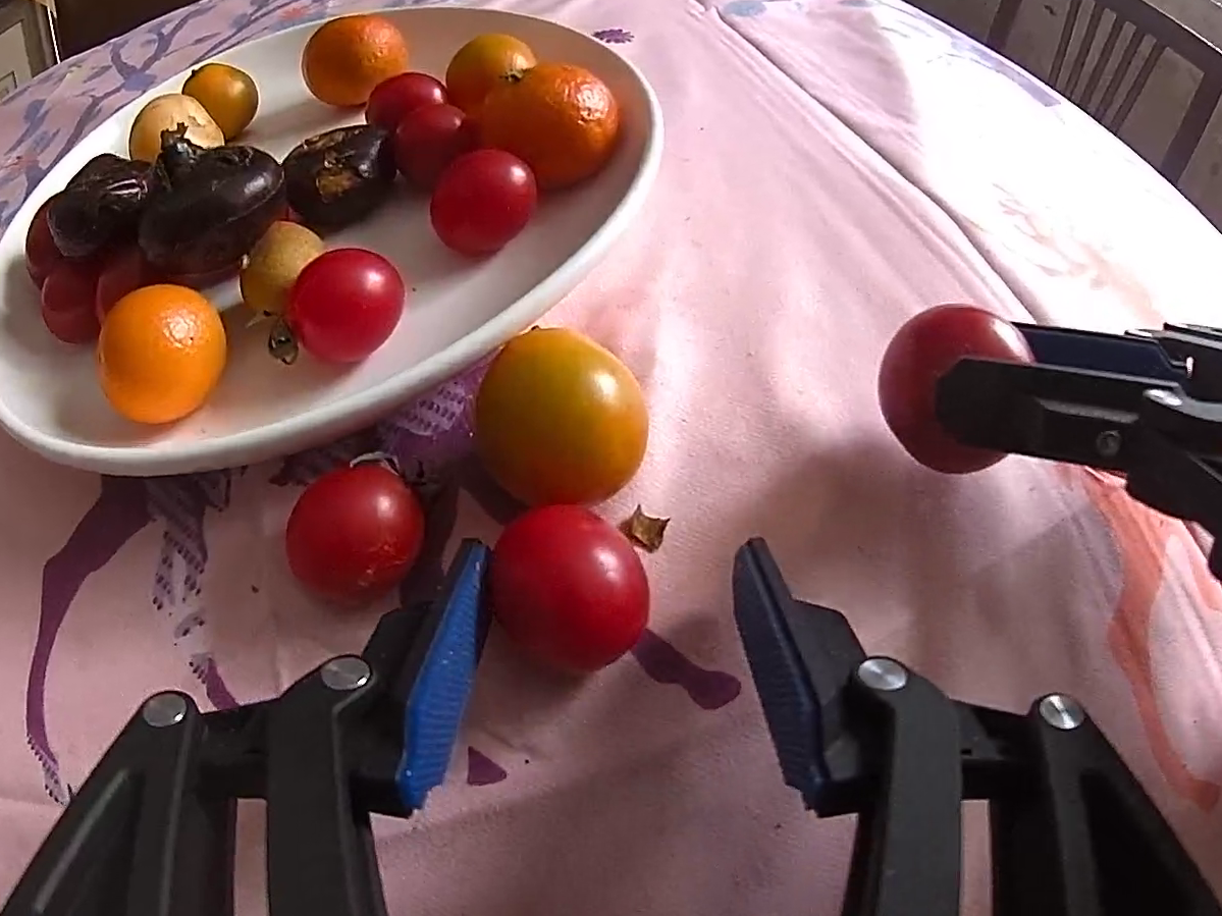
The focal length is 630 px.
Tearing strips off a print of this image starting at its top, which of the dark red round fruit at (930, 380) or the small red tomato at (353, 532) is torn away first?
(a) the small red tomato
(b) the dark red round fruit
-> b
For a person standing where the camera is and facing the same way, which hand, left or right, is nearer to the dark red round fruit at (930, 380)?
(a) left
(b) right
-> b
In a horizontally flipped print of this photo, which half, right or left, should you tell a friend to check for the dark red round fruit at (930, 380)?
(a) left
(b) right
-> a
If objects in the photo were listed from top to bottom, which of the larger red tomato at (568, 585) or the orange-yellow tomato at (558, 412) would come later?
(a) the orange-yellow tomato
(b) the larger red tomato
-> b
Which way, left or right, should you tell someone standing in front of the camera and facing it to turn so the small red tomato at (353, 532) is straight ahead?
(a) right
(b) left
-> a
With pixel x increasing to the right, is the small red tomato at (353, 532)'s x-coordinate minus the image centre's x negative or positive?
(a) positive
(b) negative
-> b
